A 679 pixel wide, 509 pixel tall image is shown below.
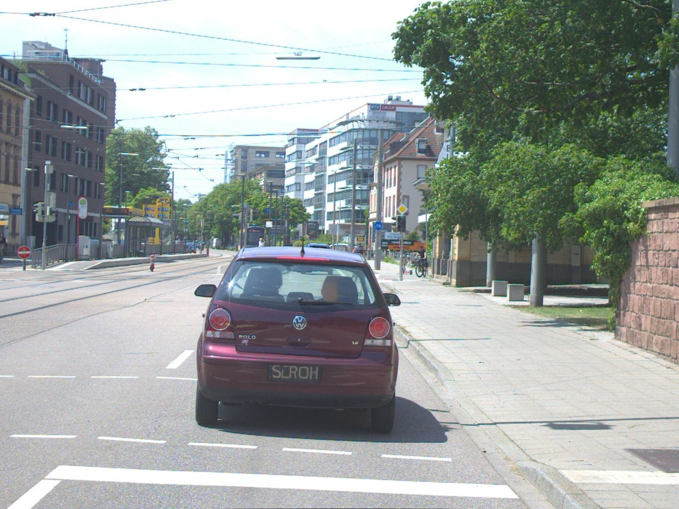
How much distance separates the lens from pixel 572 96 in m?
27.6

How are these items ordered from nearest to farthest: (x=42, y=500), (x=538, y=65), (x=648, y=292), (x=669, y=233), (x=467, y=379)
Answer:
(x=42, y=500) < (x=467, y=379) < (x=669, y=233) < (x=648, y=292) < (x=538, y=65)

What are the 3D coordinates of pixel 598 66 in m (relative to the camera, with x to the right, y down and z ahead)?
(4.76, -3.45, 26.80)

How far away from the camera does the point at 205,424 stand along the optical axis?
37.4 feet

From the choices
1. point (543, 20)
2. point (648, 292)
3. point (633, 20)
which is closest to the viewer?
point (648, 292)

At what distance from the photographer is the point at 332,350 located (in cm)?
1097

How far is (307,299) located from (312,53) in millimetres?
45983

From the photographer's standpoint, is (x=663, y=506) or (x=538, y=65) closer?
(x=663, y=506)

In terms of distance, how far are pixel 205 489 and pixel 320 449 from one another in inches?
78.8

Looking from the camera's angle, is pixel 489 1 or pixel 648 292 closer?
pixel 648 292

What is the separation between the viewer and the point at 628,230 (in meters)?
20.5

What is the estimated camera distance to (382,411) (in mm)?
11068

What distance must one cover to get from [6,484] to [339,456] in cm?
264

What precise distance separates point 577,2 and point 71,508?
53.9 feet

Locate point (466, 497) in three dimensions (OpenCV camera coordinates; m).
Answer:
(0.78, 1.50, 9.01)

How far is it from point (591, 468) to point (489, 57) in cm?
1541

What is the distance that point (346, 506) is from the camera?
851 centimetres

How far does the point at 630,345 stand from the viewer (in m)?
20.8

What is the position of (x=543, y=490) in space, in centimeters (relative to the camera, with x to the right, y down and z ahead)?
(132, 151, 940)

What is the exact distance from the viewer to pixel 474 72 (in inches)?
1044

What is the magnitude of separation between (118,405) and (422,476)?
3901 mm

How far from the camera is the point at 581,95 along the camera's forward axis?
91.3 ft

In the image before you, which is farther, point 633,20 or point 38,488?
point 633,20
